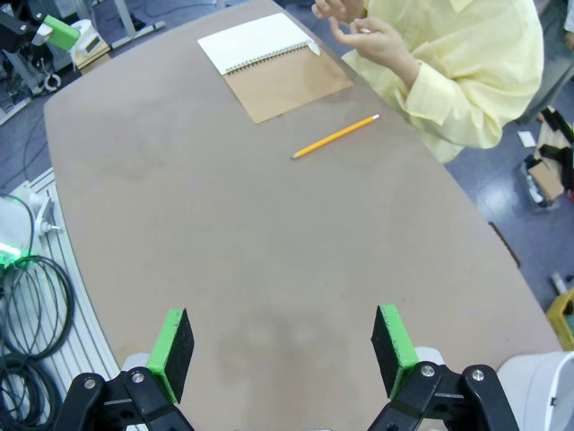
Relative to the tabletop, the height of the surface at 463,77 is 0.083 meters.
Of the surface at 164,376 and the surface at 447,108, the surface at 447,108 is lower.
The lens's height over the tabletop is 0.436 meters.
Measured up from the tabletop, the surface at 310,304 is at 0.000 meters.
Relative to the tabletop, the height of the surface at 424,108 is 0.059 meters.
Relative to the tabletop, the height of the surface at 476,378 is 0.346 meters.
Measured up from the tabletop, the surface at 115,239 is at 0.000 meters.
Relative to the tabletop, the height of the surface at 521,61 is 0.167 meters.
